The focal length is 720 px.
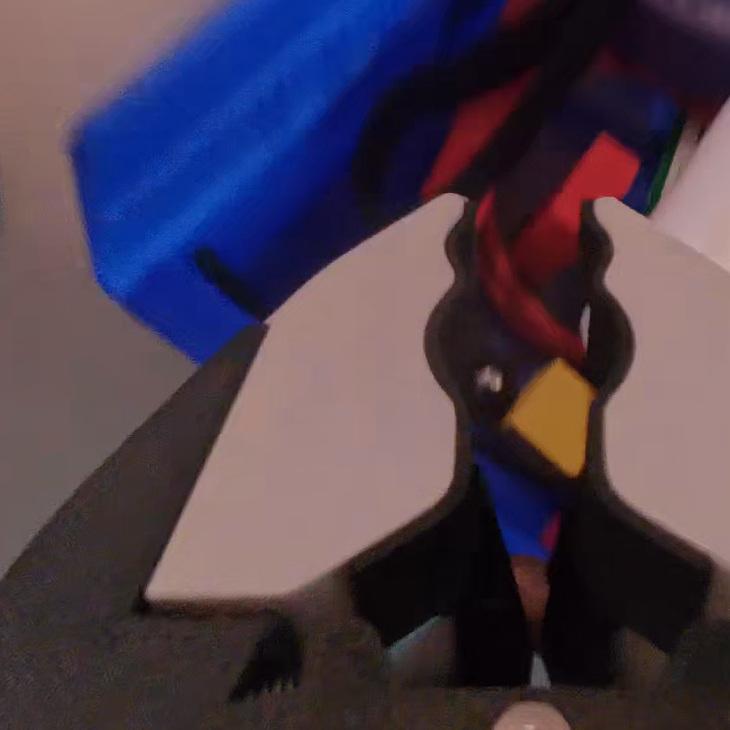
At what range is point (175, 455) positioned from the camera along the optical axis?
8.5 cm

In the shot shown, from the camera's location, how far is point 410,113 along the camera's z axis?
0.212 m

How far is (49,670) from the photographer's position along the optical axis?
0.070 m

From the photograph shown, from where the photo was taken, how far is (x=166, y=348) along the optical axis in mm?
240

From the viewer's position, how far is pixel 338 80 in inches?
7.78

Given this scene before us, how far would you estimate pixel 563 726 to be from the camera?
54mm

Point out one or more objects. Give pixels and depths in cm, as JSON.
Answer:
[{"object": "blue bin", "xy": [267, 101], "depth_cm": 17.9}, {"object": "yellow plug", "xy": [546, 416], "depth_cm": 21.2}]
